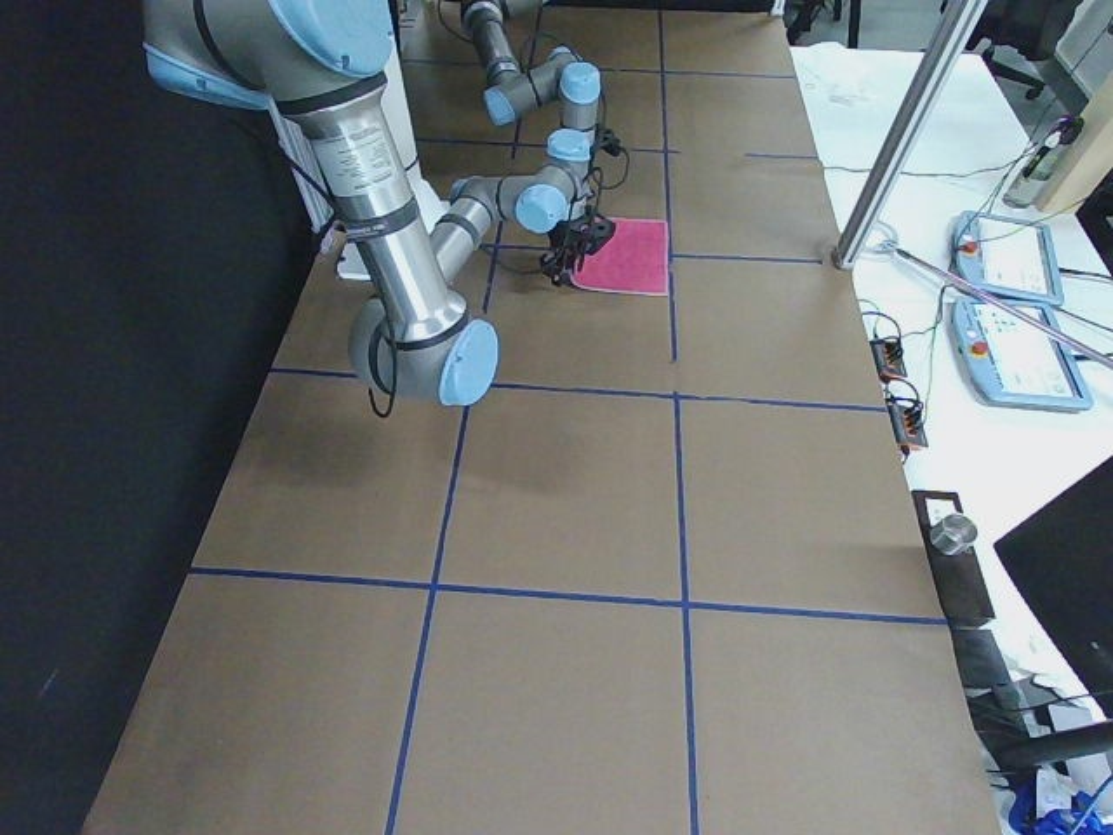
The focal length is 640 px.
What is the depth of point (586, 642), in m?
0.97
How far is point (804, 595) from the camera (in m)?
1.01
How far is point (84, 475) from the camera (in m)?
0.90
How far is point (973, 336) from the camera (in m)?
1.41
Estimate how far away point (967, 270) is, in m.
1.54
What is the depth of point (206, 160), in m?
1.12
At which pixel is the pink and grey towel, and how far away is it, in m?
(633, 258), 1.448 m
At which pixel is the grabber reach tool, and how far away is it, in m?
(880, 239), 1.631 m
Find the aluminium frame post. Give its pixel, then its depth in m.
(877, 190), 1.263 m
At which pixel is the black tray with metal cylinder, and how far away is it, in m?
(960, 578), 1.067 m
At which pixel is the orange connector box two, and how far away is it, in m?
(905, 413), 1.292 m
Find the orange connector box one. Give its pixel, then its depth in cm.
(889, 355), 137.1 cm
